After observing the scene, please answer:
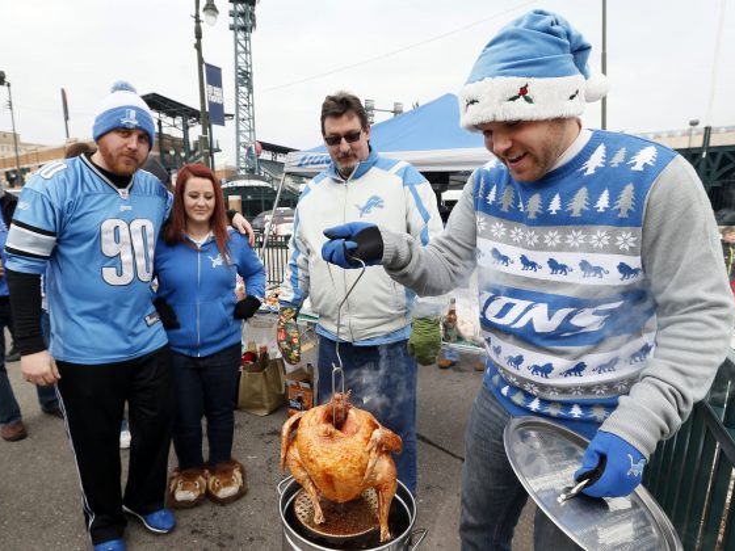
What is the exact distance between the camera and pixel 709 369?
45.0 inches

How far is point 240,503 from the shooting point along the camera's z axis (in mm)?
3123

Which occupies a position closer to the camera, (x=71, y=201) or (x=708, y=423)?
(x=708, y=423)

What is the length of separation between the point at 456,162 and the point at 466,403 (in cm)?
275

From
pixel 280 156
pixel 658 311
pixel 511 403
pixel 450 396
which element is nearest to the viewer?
pixel 658 311

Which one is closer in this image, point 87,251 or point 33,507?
point 87,251

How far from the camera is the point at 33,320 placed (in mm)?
2239

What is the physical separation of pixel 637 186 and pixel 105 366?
2.59 meters

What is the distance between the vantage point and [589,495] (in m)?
1.09

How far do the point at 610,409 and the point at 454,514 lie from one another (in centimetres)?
202

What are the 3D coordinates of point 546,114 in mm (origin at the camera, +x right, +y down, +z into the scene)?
(533, -478, 1302)

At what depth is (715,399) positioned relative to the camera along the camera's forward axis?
1.63 m

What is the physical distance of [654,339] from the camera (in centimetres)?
144

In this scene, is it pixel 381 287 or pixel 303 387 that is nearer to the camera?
pixel 381 287

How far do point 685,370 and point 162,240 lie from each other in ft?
8.86

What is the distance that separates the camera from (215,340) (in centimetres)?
291

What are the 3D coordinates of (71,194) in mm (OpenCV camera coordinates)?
(-1541, -420, 2262)

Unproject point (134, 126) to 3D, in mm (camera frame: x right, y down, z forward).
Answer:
(-1254, -801, 2340)

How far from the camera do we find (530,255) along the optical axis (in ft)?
4.90

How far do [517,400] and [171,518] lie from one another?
252cm

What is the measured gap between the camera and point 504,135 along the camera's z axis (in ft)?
4.56

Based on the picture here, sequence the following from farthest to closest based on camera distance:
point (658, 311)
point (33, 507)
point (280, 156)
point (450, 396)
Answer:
point (280, 156), point (450, 396), point (33, 507), point (658, 311)

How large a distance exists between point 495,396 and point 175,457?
10.2 feet
